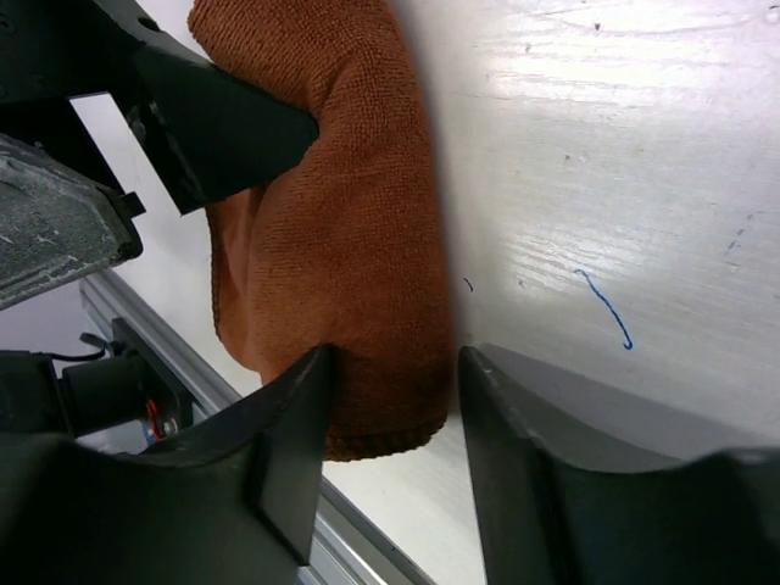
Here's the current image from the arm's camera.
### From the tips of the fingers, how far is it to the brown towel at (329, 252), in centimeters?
3.8

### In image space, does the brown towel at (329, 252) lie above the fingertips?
yes

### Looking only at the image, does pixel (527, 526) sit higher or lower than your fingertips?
lower

